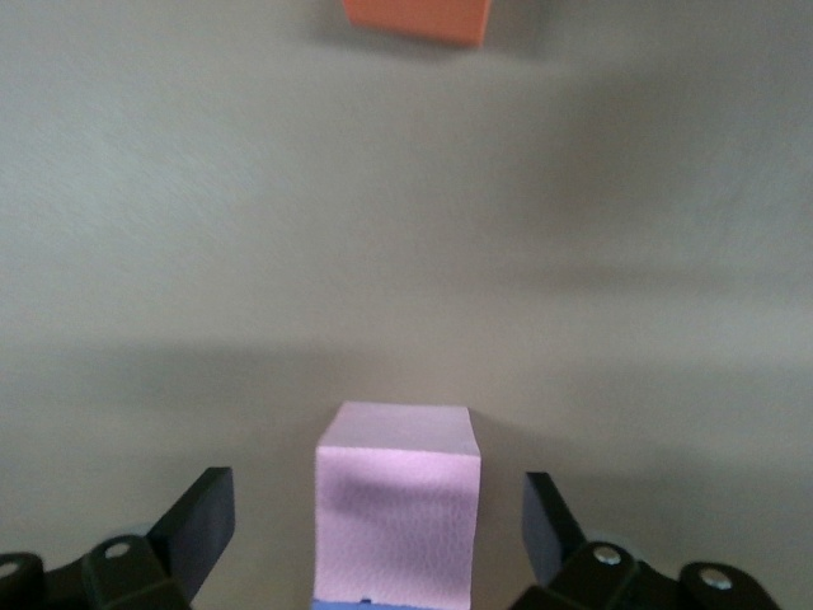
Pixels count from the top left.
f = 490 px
lateral and vertical fingertip move to the lilac-pink block at 396,464	0.005 m right, 0.005 m up.
offset from gripper axis to the orange block at 455,22	0.029 m right, 0.180 m up.
fingertips to the lilac-pink block at 396,464 along approach axis	0.015 m.
the orange block at 455,22 forward distance from tips along the gripper's axis	0.060 m.
